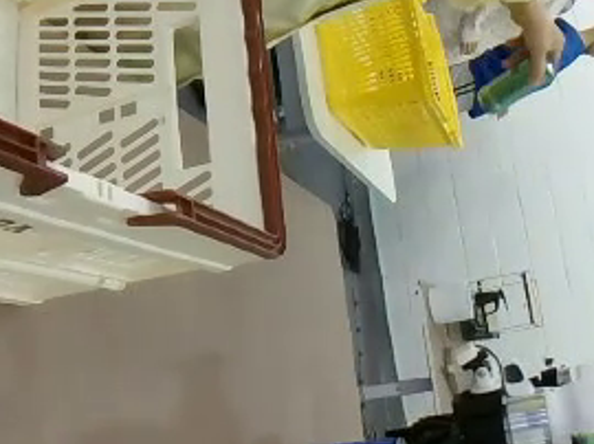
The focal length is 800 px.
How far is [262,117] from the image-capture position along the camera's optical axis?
0.519m

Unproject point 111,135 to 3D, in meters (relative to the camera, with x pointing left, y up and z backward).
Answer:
(0.133, 0.063, -0.557)

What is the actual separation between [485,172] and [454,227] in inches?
14.58

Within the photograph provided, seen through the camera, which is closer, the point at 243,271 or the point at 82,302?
the point at 82,302

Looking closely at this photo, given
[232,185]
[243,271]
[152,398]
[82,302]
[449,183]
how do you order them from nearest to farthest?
[232,185] → [82,302] → [152,398] → [243,271] → [449,183]

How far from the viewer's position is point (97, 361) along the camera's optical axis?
2.052 feet

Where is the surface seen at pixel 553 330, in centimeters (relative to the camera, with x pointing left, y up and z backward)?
(-142.4, -59.7, -423.9)

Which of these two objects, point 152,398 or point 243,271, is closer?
point 152,398

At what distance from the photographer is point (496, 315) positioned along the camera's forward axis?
2.962m

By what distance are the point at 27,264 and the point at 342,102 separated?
1.169 metres

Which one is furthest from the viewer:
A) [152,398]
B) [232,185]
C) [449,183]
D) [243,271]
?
[449,183]

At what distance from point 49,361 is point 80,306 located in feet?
0.215

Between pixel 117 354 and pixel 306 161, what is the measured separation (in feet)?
11.063

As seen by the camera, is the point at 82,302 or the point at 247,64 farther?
the point at 82,302

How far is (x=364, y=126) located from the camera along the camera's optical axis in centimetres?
159.9

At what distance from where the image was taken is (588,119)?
4356 mm

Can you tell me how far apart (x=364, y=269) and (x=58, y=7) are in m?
4.025

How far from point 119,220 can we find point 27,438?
249 millimetres

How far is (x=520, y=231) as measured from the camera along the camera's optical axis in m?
4.414

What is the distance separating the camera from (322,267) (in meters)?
1.238

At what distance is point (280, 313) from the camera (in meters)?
1.018

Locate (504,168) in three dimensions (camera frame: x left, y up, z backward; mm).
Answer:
(-1203, 322, -4510)

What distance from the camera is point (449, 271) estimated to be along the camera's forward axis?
4538 mm
